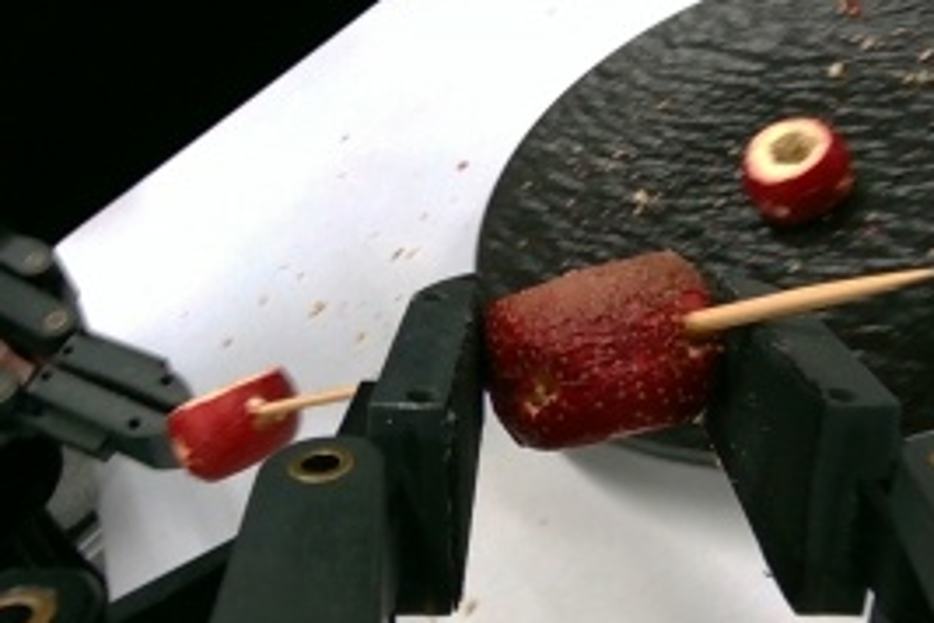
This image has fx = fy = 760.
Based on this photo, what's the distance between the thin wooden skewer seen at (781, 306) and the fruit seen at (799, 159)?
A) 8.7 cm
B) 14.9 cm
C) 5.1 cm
B)
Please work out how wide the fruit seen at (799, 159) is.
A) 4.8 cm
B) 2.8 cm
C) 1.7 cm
B)
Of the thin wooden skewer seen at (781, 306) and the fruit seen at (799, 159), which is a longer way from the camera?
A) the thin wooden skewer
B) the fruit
B)
